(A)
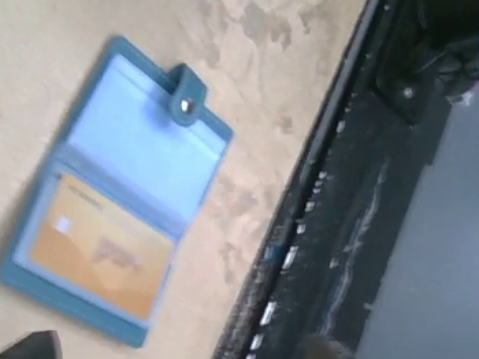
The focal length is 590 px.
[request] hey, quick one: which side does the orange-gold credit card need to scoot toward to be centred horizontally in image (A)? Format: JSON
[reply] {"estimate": "right"}
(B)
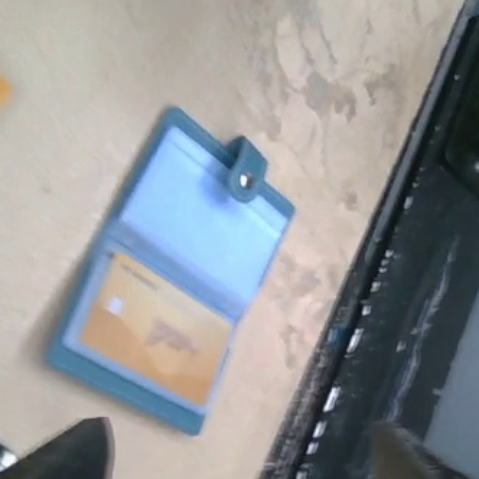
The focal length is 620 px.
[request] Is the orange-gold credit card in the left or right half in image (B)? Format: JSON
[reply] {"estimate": "left"}
